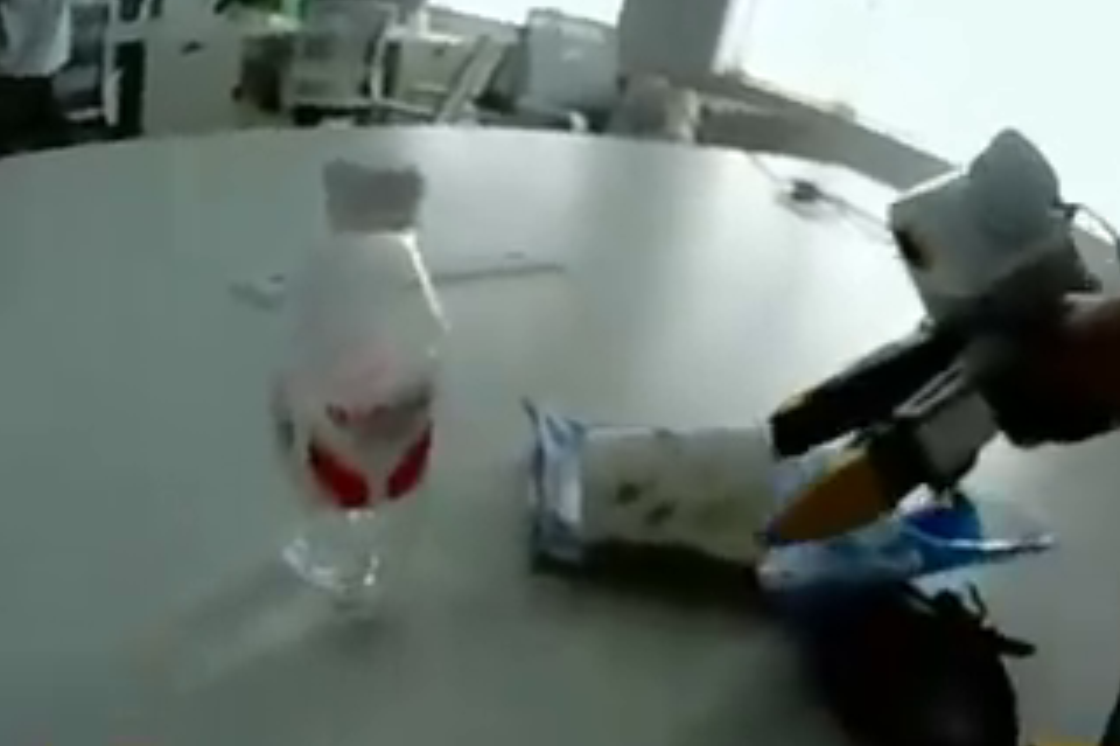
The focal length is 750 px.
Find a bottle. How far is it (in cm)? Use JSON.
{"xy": [355, 383], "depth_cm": 22.4}
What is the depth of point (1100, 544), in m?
0.481
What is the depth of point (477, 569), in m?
0.331
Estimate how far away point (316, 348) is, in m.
0.221
